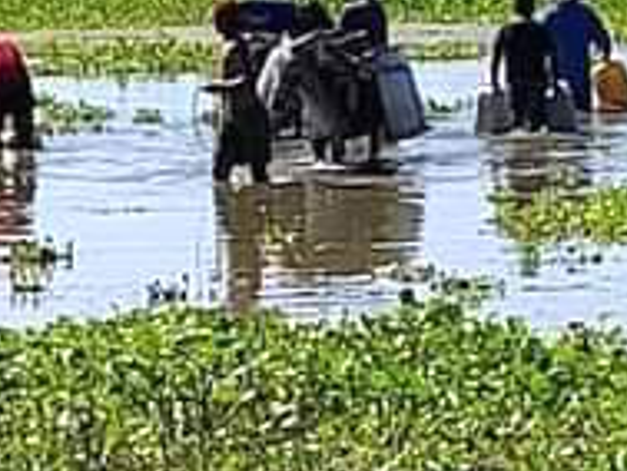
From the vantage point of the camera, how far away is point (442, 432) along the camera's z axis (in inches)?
518

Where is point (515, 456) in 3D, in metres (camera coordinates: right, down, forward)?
(0.73, 0.79, 12.72)

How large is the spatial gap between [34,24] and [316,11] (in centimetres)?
1924

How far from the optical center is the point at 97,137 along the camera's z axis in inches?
1128

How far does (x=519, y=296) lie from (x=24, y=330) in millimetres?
2725

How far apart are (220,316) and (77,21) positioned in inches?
1157

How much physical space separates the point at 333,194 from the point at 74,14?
2307 cm

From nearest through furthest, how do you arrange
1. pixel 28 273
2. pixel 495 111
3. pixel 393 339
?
1. pixel 393 339
2. pixel 28 273
3. pixel 495 111

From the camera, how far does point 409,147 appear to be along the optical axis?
27.0 meters

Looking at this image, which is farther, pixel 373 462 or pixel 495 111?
pixel 495 111

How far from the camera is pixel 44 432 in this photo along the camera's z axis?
12.8 m

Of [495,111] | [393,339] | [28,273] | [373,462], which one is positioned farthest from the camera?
[495,111]

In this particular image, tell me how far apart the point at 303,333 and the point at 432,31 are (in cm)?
2741

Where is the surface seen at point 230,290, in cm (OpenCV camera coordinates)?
(-44, 29, 1909)

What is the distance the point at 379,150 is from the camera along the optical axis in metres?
26.0

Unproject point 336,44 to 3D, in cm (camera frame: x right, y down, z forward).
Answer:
(17, -137, 2554)

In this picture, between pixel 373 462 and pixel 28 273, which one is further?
pixel 28 273

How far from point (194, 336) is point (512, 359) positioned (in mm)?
1517

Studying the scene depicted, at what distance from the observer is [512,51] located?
27.5 m

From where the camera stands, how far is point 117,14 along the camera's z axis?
152 ft

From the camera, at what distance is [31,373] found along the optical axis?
14.3m

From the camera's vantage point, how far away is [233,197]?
938 inches
